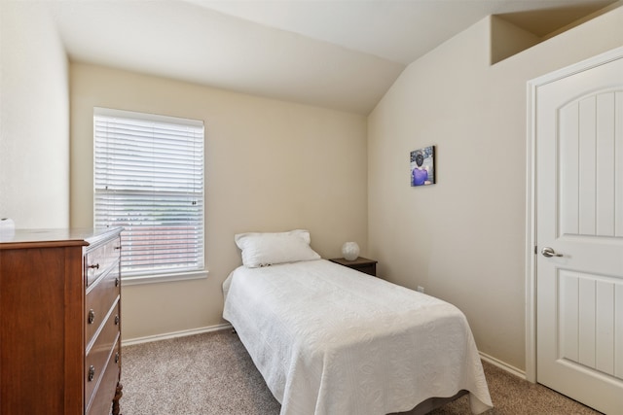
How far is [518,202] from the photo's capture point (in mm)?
2119

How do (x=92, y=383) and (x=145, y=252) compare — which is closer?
(x=92, y=383)

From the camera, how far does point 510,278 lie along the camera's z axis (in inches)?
85.8

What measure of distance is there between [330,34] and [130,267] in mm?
2812

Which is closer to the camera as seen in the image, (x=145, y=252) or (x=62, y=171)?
(x=62, y=171)

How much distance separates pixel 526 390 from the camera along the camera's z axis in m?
1.94

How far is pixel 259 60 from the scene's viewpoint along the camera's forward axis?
2729 millimetres

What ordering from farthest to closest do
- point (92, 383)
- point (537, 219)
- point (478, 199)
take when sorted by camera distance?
point (478, 199), point (537, 219), point (92, 383)

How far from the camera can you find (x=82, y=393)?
0.86 m

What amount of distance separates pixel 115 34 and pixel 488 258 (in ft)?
11.4

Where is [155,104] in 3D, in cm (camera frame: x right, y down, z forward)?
(-148, -98, 271)

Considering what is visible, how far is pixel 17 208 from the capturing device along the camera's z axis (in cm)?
146

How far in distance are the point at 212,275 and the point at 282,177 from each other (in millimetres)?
1289

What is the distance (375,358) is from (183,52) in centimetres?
276

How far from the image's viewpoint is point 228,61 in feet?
8.77

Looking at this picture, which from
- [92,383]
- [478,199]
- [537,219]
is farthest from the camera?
[478,199]

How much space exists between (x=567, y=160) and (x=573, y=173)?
9 centimetres

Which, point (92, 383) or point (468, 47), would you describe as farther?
point (468, 47)

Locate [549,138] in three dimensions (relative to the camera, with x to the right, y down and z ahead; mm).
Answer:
(1612, -468, 1943)

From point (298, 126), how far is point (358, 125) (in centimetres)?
86

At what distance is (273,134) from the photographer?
322 cm

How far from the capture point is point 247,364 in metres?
2.27

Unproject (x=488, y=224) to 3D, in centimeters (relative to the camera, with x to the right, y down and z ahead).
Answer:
(143, 13, 233)
